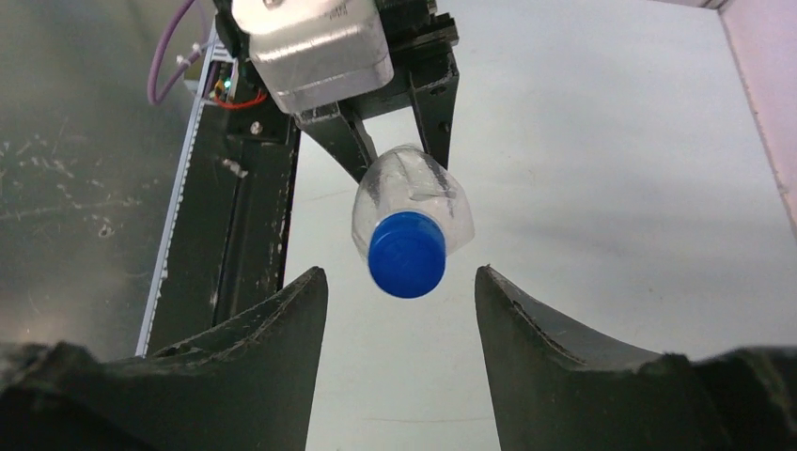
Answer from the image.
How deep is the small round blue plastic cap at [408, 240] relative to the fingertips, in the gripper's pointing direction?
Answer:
about 0.7 cm
